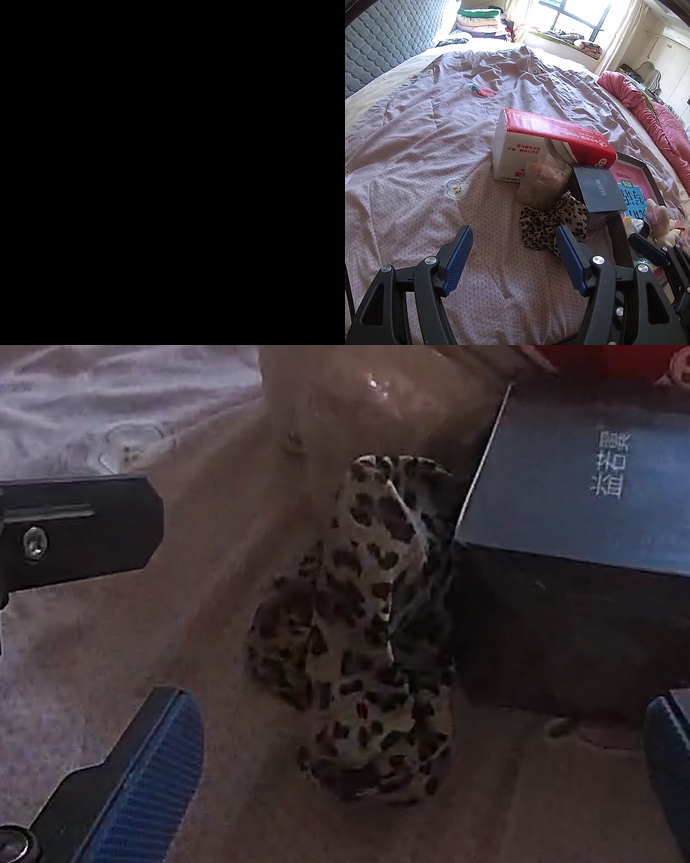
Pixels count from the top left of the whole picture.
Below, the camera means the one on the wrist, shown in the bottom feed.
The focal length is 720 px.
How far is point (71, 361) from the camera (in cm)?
31.0
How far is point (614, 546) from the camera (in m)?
0.161
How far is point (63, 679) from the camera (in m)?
0.199
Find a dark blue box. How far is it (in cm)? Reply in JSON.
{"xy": [607, 550], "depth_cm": 16.0}
